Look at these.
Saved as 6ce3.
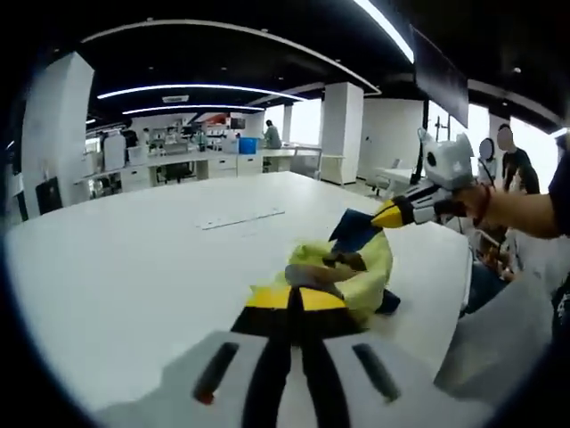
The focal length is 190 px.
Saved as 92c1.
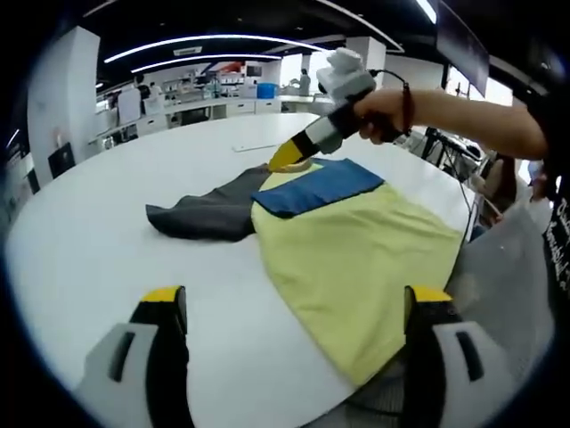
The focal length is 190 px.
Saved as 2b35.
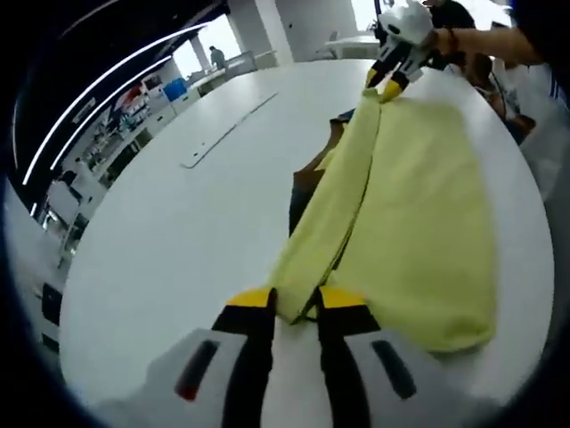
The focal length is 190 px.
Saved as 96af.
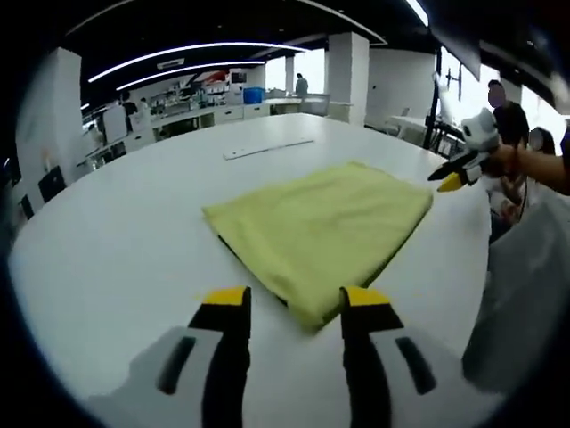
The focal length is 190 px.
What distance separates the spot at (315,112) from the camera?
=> 259 centimeters.
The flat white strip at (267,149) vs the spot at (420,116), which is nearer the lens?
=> The flat white strip at (267,149).
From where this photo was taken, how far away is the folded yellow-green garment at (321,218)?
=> 26 centimeters.
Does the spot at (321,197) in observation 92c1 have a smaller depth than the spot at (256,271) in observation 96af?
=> Nope.
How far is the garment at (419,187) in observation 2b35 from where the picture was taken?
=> 15 centimeters.
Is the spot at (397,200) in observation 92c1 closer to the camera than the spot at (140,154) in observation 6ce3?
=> Yep.
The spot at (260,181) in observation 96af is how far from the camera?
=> 35 centimeters.
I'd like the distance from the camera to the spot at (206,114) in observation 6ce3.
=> 547 centimeters.
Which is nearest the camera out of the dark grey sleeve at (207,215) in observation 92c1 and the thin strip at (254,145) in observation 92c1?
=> The dark grey sleeve.
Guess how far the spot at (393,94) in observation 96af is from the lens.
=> 357 centimeters.
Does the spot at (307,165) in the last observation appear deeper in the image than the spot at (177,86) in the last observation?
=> Nope.
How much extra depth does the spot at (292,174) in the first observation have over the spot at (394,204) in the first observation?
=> 102 centimeters.
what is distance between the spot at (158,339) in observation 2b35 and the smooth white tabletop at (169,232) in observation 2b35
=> 14 centimeters.
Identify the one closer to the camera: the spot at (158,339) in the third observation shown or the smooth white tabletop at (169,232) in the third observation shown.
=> The spot at (158,339) in the third observation shown.
